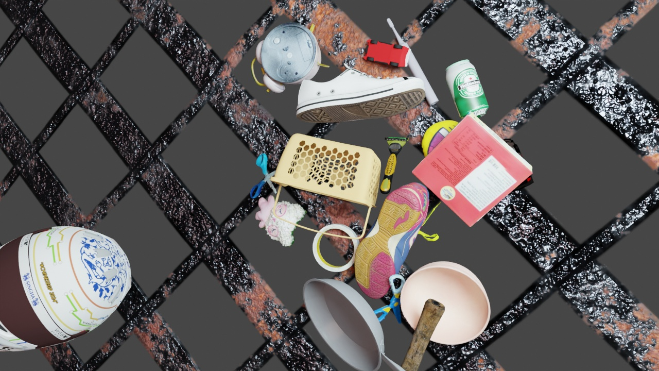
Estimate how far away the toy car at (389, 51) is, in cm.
89.5
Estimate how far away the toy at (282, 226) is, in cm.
96.6
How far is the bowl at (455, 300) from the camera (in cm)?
83.9
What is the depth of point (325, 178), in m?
0.820
